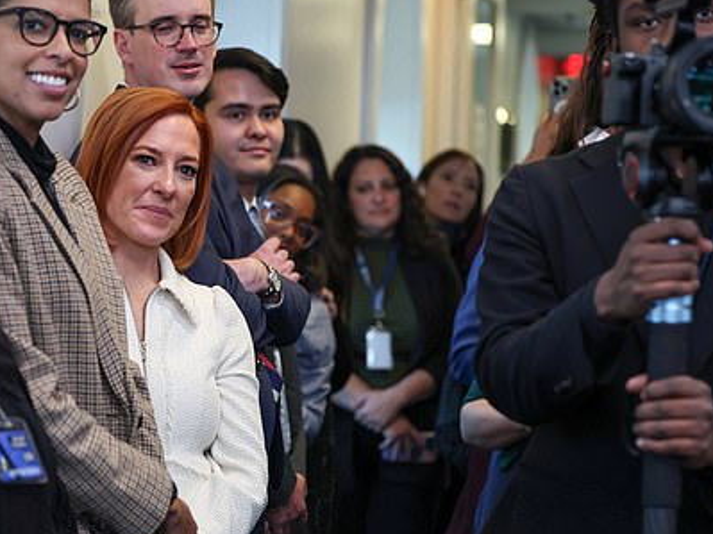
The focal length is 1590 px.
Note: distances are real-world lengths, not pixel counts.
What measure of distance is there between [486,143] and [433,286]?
866 cm

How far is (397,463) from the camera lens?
4.76 m

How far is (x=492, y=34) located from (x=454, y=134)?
1925mm

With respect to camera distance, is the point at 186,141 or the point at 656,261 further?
the point at 186,141

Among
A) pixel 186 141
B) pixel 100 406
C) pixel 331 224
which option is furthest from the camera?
pixel 331 224

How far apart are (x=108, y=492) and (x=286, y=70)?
348cm

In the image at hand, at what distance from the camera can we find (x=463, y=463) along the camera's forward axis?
392 centimetres

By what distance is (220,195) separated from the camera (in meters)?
3.35

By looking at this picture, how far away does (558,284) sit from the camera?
2.07 m

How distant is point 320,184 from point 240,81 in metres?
1.04

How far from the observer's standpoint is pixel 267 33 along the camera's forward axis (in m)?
5.43

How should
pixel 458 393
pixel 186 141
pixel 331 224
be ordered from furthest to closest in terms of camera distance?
pixel 331 224
pixel 458 393
pixel 186 141

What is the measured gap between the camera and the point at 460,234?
21.3 feet

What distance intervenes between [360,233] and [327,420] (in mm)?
1000

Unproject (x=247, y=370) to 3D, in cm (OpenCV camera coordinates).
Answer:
(-20, 19, 290)

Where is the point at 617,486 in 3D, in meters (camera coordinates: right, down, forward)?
(0.33, 0.27, 2.00)

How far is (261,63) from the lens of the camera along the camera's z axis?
152 inches

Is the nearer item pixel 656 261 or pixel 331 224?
pixel 656 261

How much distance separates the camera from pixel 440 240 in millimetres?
5265

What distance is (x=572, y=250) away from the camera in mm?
2051

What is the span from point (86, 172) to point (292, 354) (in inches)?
39.9

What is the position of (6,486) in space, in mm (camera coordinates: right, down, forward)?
(-430, 270, 1939)

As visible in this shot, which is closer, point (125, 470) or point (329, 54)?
point (125, 470)
